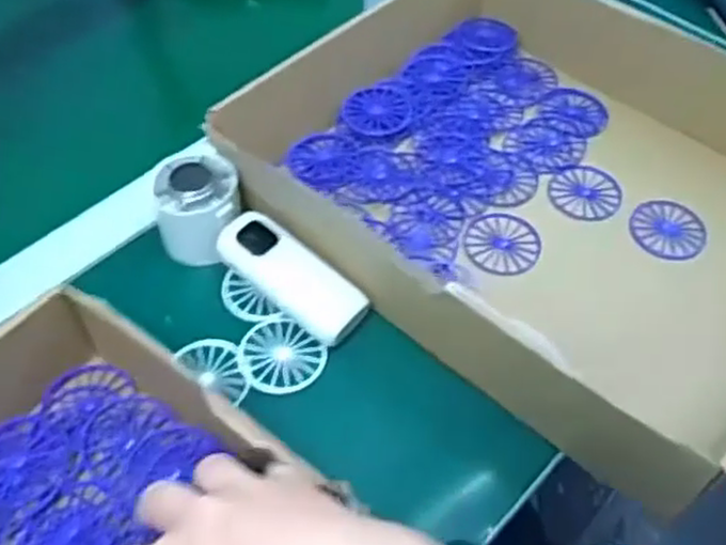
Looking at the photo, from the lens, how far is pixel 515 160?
55.7cm

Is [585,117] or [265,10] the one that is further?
[265,10]

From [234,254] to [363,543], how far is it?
243 millimetres

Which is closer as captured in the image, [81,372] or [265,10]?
[81,372]

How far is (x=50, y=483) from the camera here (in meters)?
0.408

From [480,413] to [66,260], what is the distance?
0.944ft

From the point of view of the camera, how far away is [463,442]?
0.450 m

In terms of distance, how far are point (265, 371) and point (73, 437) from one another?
10.9cm

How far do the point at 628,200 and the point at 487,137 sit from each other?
0.364 feet

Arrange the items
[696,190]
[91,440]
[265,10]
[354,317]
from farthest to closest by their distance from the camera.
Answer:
[265,10] → [696,190] → [354,317] → [91,440]

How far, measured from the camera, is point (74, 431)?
0.427m

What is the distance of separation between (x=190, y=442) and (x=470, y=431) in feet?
0.522

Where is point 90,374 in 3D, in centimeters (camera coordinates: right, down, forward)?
(-15.7, 5.9, 45.1)

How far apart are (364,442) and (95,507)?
15.2 centimetres

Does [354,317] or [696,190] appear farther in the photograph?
[696,190]

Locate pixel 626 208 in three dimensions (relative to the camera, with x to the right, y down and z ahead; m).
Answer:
(0.185, -0.045, 0.535)

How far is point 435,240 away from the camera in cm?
51.4

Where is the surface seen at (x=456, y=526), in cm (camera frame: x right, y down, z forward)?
(5.4, 14.6, 44.4)

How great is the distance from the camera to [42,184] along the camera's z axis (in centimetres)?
72.2

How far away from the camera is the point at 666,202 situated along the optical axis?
535 mm

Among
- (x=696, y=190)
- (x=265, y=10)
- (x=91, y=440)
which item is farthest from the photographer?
(x=265, y=10)

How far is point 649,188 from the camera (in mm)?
560

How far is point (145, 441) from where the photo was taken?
426mm
